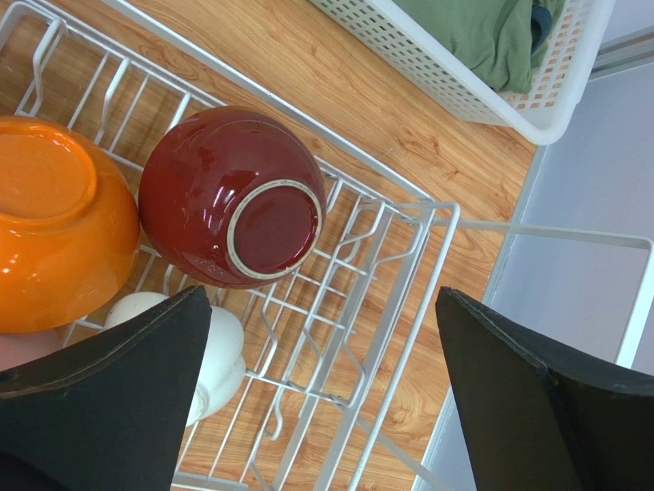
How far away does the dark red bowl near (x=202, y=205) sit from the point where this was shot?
231mm.
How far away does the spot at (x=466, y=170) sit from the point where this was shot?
488mm.
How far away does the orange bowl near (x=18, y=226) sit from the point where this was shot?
187mm.
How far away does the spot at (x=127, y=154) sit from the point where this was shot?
329mm.
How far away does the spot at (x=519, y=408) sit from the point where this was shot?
86mm.
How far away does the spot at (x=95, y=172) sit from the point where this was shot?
213mm.
